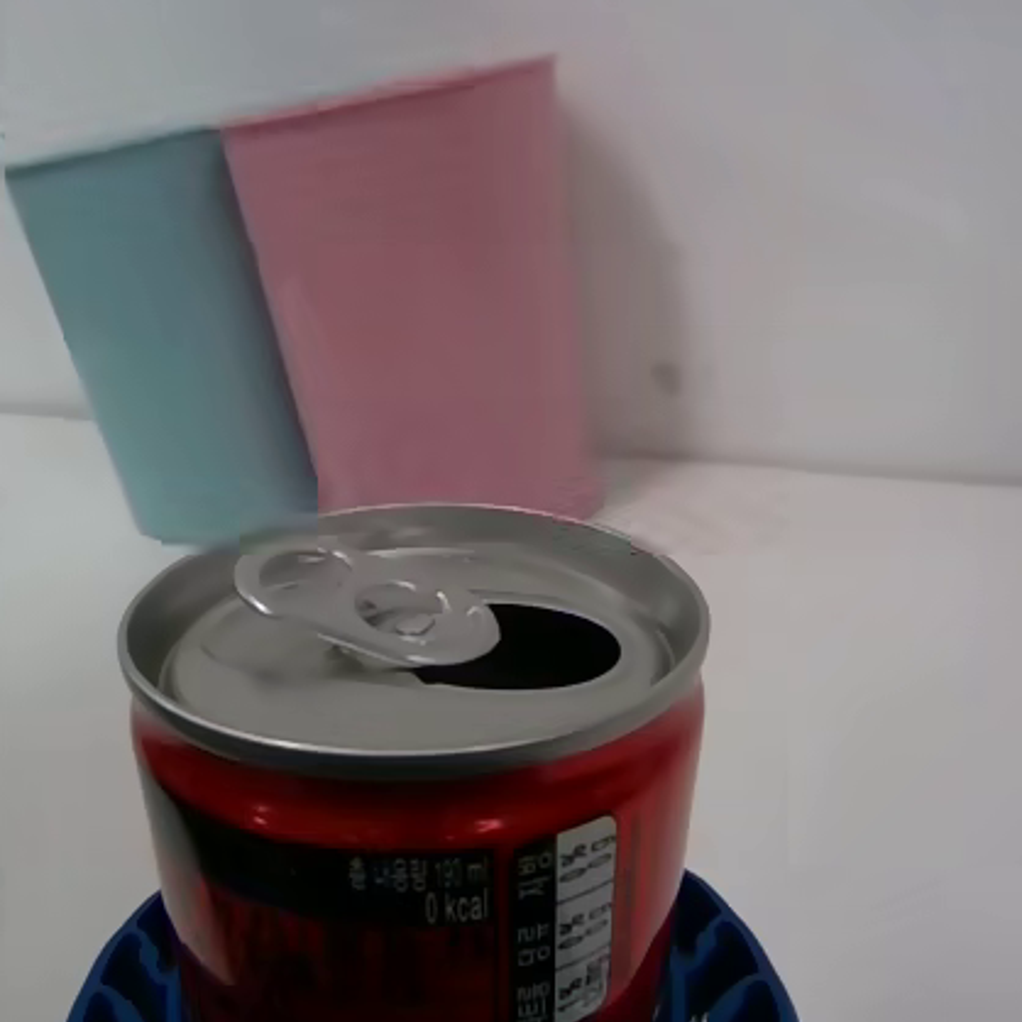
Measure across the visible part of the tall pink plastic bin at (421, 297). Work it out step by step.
True span ~ 14.2 cm
Edge pixels: (274, 319), (570, 286)
Span in the image = sqrt((570 - 274)**2 + (319 - 286)**2) = 298 px
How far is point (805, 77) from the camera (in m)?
0.43
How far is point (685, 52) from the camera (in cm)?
45.2
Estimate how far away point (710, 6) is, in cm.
43.7
